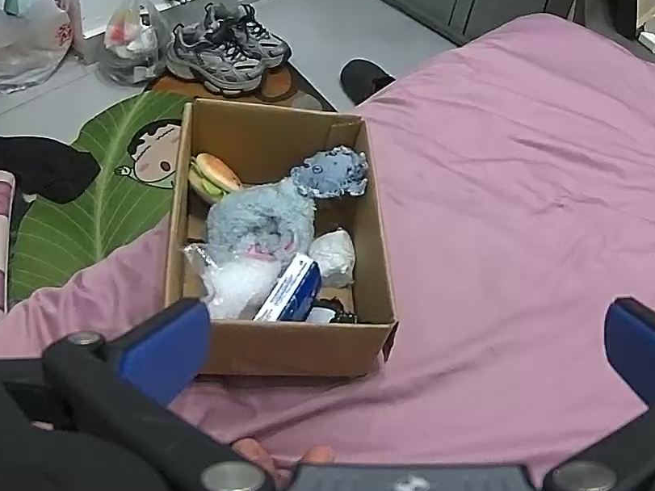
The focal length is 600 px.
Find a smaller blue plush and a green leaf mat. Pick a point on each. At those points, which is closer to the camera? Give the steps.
Smaller blue plush: pixel (331, 173), depth ~ 49.3 cm
Green leaf mat: pixel (93, 186), depth ~ 107.3 cm
Comparison: 49.3 < 107.3
Closer: smaller blue plush
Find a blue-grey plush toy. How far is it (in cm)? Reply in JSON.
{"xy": [259, 224], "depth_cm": 45.3}
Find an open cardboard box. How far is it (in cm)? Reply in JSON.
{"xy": [287, 335], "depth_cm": 37.9}
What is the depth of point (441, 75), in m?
0.76
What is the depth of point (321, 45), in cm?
161.6
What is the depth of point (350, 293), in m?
0.49
